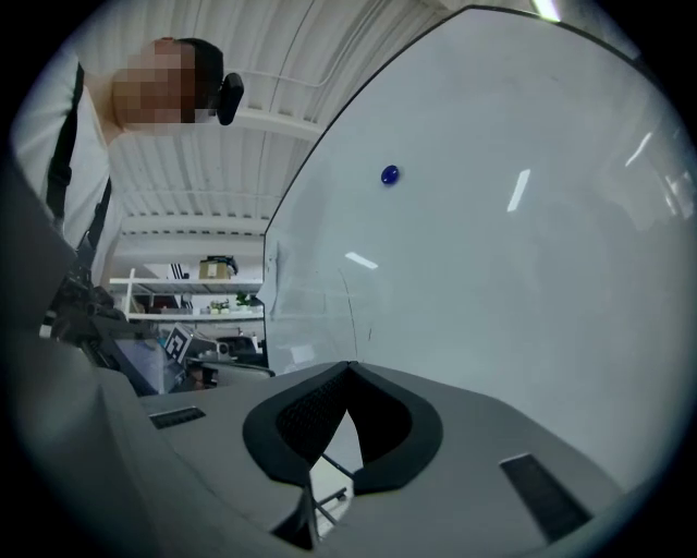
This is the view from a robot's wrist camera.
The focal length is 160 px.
Operator: Looking at this photo, is the surface at (x=349, y=287) farther from the camera than the magnet seen at (x=390, y=173)?
A. Yes
B. No
Robot: A
Operator: I want to know how far the surface at (x=424, y=149) is from the camera.
A. 30.1 cm
B. 6.1 cm
C. 10.4 cm
D. 17.7 cm
Robot: D
Operator: Tell me if the surface at (x=322, y=191) is nearer to the camera than 88 cm.
A. No
B. Yes
Robot: B
Operator: camera to the surface at (x=327, y=191) distance pls
A. 58.9 cm
B. 13.3 cm
C. 21.8 cm
D. 35.8 cm
Robot: D
Operator: Is the gap between the camera and the surface at (x=401, y=318) smaller than 30 cm?
A. No
B. Yes
Robot: B
